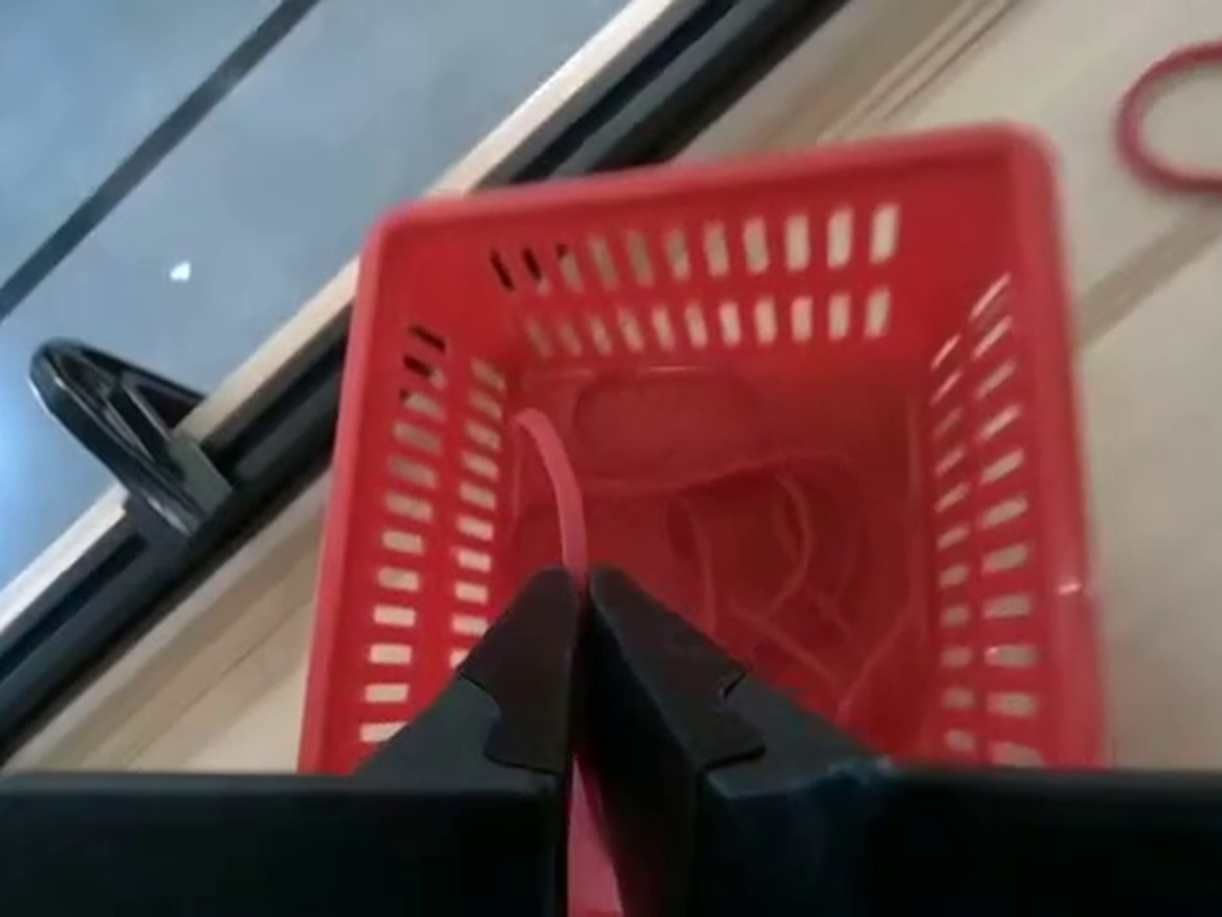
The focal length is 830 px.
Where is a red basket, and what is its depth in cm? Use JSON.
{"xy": [770, 322], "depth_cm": 16.9}
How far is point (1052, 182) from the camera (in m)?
0.12
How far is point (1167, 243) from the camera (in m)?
0.16
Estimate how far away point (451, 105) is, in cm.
135.1
